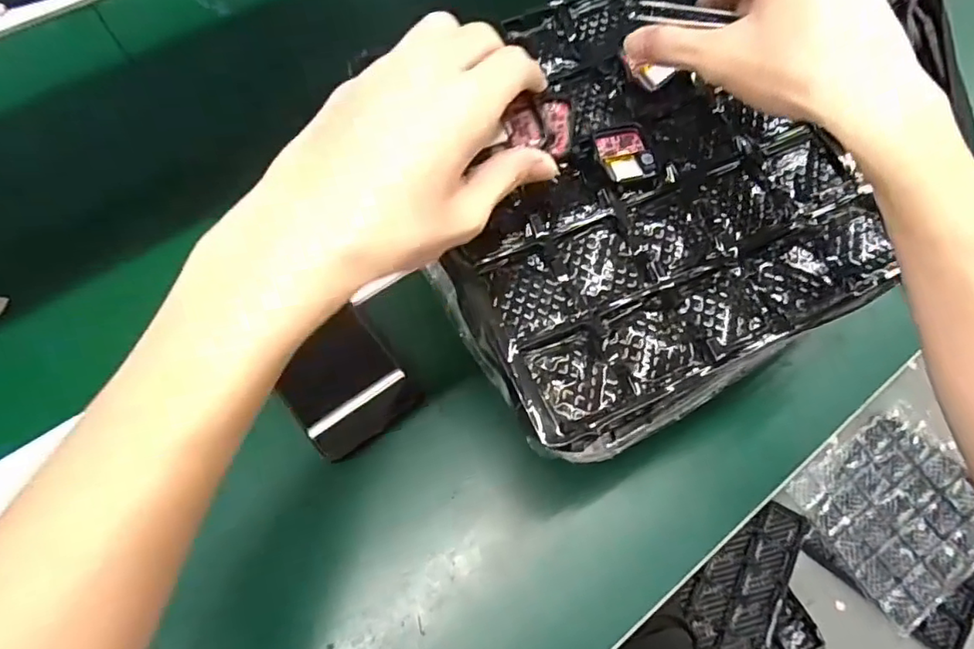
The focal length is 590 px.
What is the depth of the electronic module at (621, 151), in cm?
36.8
